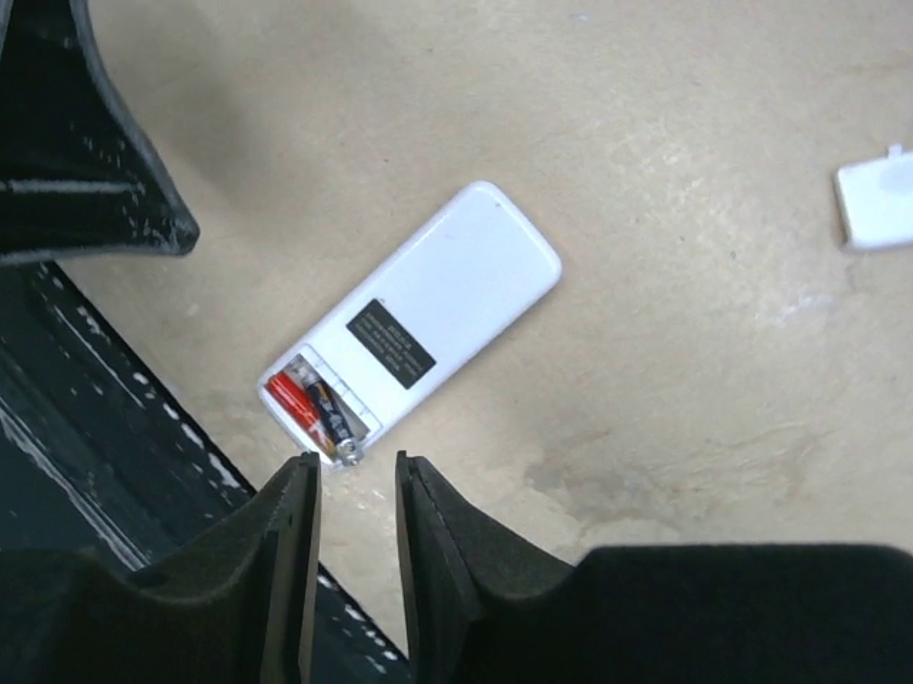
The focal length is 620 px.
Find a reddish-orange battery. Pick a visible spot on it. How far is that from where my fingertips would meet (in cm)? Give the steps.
Where the fingertips would meet: pixel (358, 460), depth ≈ 14.8 cm
Reddish-orange battery: pixel (286, 391), depth ≈ 26.4 cm
Ahead = object depth − fingertip depth = 26.4 − 14.8 = 11.6 cm
Right of the fingertips ≈ -3.2 cm
Down from the fingertips ≈ -0.9 cm
Straight-line distance = √(ahead² + right² + down²) = √(11.6² + (-3.2)² + (-0.9)²) = 12.1 cm
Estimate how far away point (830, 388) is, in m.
0.26
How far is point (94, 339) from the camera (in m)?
0.28
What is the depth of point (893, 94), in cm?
24.4
